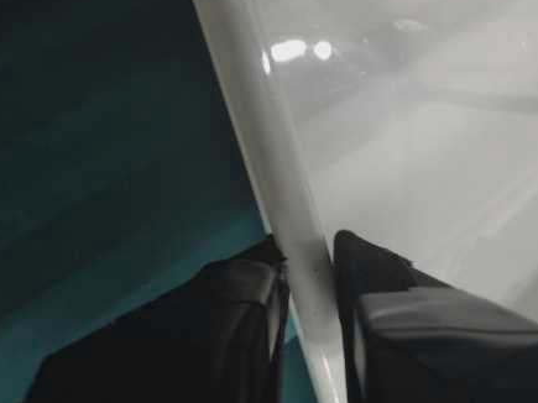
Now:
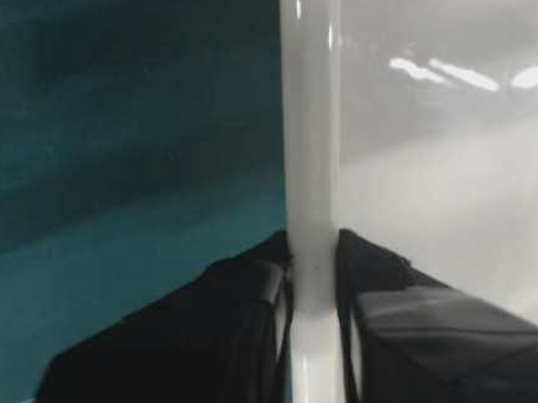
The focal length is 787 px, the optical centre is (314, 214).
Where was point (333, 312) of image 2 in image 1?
moved
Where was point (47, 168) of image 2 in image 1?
[6, 251]
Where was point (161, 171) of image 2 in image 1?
[113, 218]
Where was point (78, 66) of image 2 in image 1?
[6, 137]
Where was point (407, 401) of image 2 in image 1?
on the gripper
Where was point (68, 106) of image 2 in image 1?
[8, 181]
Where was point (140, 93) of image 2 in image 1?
[71, 147]
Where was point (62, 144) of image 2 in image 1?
[13, 221]
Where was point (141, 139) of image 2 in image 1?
[86, 192]
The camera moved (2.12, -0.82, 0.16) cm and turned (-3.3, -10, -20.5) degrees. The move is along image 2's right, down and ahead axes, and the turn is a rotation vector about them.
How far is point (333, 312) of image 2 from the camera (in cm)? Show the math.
In image 1: it moved, so can't triangulate
Estimated depth ~ 15.1 cm
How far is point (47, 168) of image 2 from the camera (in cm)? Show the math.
In image 1: (6, 251)
Lens distortion: small
With the camera's turn undone = (6, 251) rotated by (3.3, 10, 20.5) degrees = (166, 124)
Disparity in x = 166 - 47 = 119 px
Pixels from centre = 166 - 314 = -148 px
Depth = (focal length * move right - pixels from centre * move ahead) / disparity = (787 * 2.12 - (-148) * 0.16) / 119 = (1668.44 - (-23.68)) / 119 = 1692.12 / 119 = 14.2 cm
